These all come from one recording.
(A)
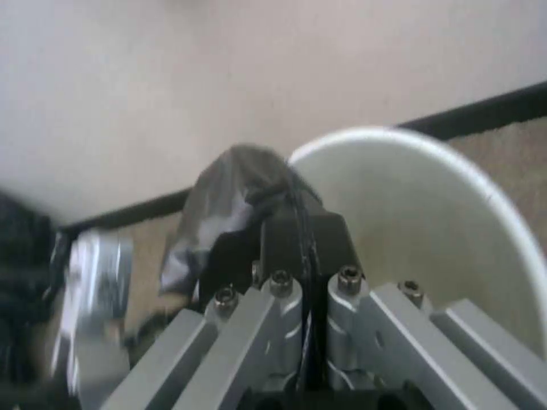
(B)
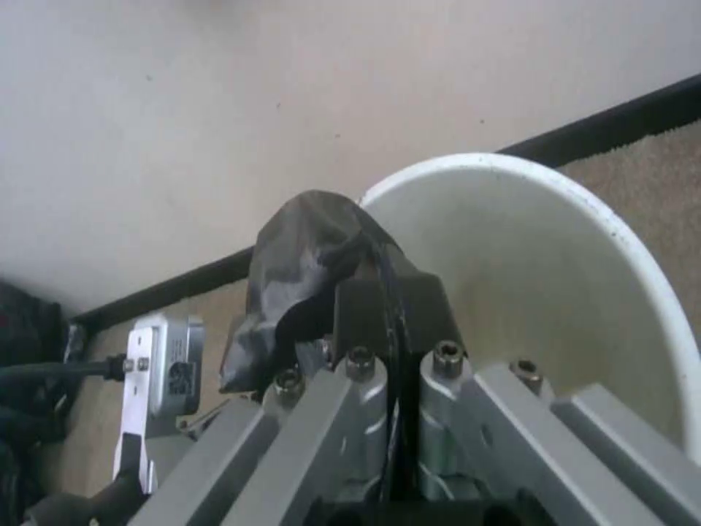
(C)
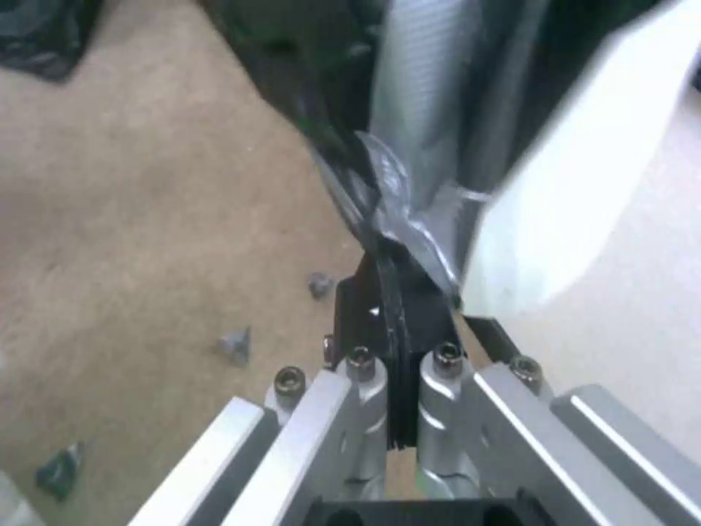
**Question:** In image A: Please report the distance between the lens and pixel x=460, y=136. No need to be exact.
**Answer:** 564 mm

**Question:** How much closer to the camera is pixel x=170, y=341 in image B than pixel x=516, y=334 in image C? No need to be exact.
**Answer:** 360 mm

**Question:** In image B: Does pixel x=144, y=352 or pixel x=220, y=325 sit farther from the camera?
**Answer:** pixel x=220, y=325

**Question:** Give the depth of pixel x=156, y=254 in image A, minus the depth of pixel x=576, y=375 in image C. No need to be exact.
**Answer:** 145 mm

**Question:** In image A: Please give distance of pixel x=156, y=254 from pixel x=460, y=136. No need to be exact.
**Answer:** 721 mm

